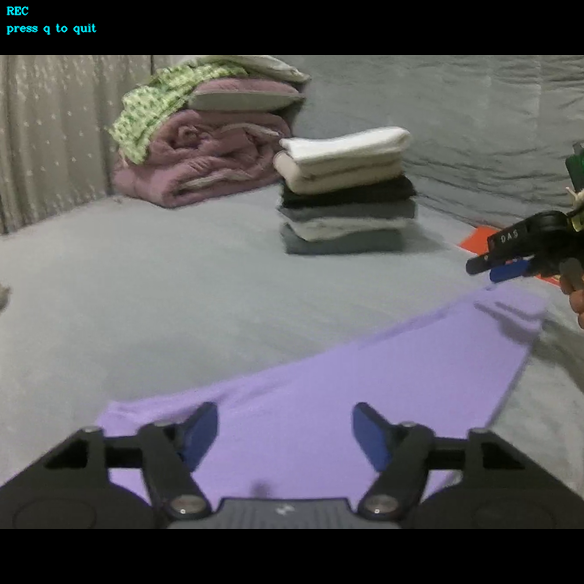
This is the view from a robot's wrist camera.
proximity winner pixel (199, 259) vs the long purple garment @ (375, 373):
the long purple garment @ (375, 373)
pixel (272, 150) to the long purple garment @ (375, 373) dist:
101.4 cm
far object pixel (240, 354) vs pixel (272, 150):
pixel (272, 150)
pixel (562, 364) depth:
26.1 cm
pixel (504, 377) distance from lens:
25.2 cm
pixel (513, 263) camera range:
30.6 cm
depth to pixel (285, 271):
47.4 cm
